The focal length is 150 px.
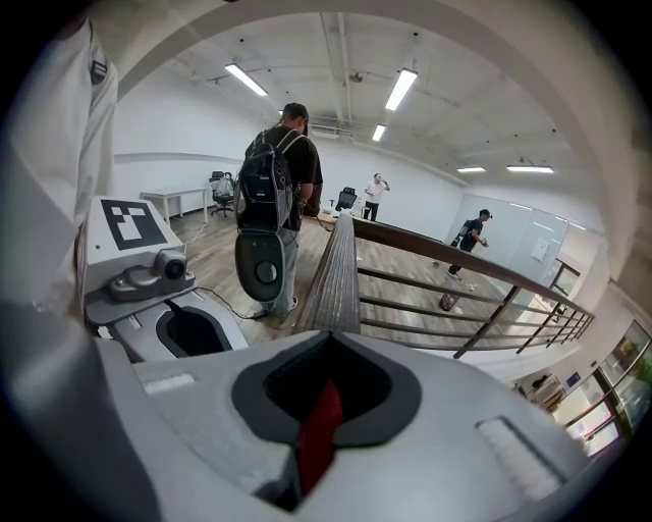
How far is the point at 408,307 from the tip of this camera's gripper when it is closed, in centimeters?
82.8

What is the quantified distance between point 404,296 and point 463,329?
87.4 cm

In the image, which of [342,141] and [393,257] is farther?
[342,141]

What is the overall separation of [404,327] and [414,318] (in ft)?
2.71

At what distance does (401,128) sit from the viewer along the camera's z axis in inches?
143.94

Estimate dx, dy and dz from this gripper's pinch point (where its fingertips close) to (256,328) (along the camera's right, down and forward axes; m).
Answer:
(-0.560, 0.491, 0.957)

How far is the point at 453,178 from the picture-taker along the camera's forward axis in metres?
4.45

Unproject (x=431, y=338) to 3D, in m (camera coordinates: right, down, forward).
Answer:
(1.027, 0.821, 1.300)

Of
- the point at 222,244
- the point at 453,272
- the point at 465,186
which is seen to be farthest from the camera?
the point at 465,186

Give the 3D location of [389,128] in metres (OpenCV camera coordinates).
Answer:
(1.852, -4.011, 3.811)

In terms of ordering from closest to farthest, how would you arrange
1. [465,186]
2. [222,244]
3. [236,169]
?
1. [222,244]
2. [236,169]
3. [465,186]

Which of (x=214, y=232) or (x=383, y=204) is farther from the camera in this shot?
(x=383, y=204)

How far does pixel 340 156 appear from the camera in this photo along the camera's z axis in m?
4.76

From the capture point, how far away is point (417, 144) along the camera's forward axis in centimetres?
405.2

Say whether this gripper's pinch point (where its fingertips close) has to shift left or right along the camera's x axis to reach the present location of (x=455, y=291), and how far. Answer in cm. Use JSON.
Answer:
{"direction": "right", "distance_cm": 68.9}

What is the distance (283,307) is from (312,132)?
5.58 m

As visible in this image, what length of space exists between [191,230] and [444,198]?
744.6cm

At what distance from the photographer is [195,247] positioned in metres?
1.80

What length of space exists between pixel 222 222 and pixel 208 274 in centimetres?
188.6

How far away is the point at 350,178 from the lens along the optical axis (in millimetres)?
5000

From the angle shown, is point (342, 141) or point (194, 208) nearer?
point (194, 208)

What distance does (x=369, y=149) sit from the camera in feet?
15.07

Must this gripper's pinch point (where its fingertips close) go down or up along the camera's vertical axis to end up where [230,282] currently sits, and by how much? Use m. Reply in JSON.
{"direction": "down", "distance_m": 0.203}

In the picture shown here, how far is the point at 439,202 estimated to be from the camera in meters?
4.89

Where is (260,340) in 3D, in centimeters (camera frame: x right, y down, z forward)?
(-50.4, 59.3, 98.8)

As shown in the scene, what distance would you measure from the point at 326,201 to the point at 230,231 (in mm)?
3614

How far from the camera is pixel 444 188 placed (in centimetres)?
468.6
